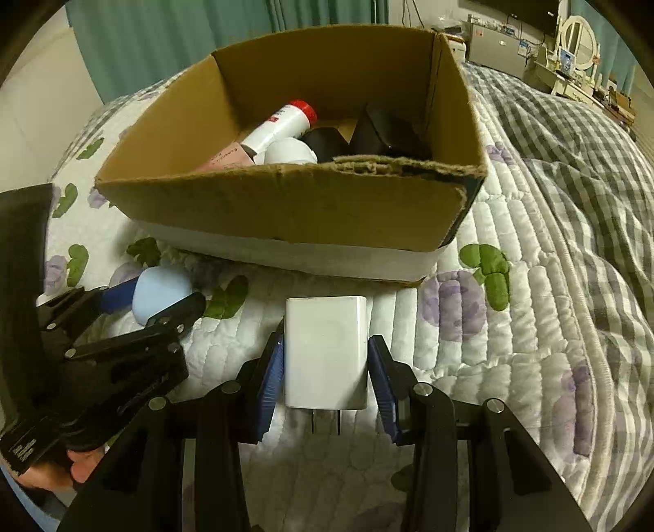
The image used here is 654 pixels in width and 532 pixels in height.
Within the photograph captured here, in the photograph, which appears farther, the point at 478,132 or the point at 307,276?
the point at 307,276

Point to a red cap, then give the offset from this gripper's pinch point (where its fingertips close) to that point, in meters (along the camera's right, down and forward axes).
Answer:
(304, 110), offset (-0.022, -0.192, 0.073)

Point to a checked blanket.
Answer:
(572,172)

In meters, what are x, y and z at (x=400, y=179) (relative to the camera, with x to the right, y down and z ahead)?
(0.021, -0.027, 0.067)

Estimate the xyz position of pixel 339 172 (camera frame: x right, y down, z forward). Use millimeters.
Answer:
(4, -30, 70)

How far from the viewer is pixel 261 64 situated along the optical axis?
0.180 meters

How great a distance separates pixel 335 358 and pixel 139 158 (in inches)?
7.83

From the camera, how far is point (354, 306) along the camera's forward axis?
113 mm

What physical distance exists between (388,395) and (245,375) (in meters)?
0.054

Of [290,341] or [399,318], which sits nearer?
[290,341]

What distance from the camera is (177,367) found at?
0.350 ft

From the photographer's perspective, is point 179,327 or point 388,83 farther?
point 388,83

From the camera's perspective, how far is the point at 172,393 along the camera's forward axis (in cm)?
13.9

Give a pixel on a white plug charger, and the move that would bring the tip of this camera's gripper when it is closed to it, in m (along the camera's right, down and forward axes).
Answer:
(325, 351), offset (-0.002, -0.002, -0.021)

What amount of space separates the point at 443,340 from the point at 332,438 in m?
0.087

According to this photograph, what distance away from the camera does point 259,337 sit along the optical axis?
161 mm

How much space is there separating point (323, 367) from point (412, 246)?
0.216 feet

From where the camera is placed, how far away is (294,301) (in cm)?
11.7

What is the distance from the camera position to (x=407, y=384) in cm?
8.2

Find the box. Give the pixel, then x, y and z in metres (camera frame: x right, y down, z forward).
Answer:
(285, 208), at (-0.016, -0.025, 0.093)

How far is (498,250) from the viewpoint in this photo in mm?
138
